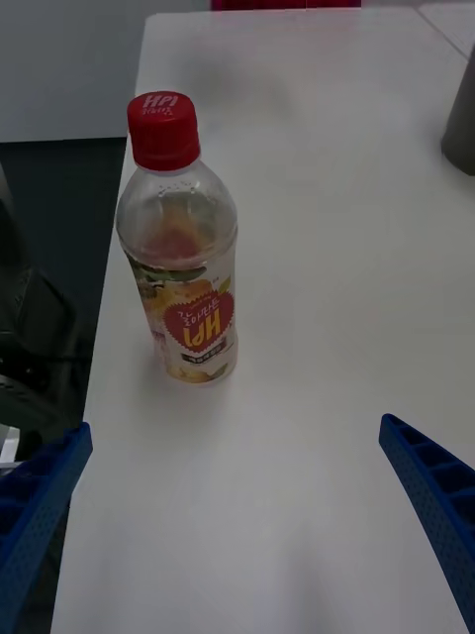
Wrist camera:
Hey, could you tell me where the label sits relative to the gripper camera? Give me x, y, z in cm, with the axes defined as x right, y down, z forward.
[-2.5, 0.5, 24.4]
